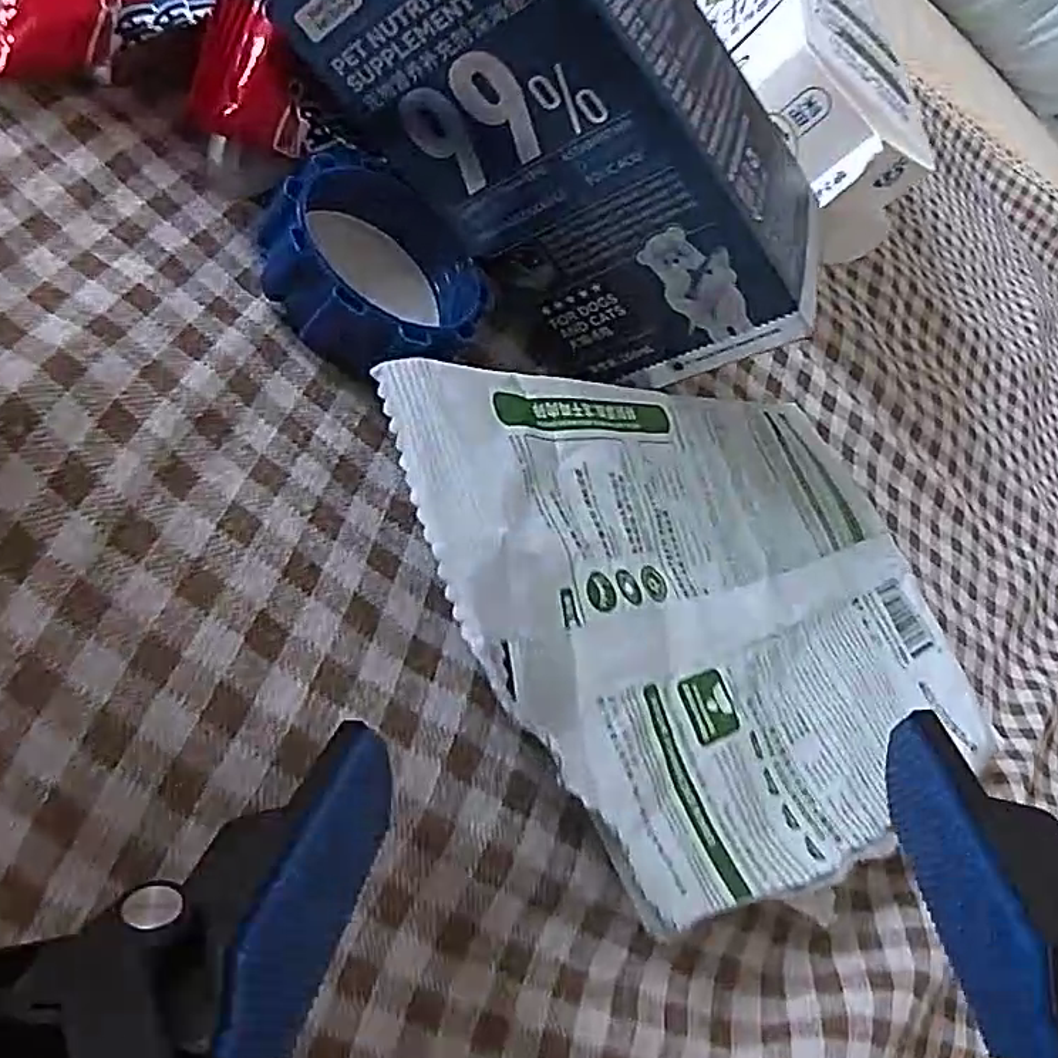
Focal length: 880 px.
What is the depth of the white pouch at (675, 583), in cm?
18.6
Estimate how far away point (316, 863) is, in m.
0.08
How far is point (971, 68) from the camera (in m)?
0.92
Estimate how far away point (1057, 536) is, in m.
0.38
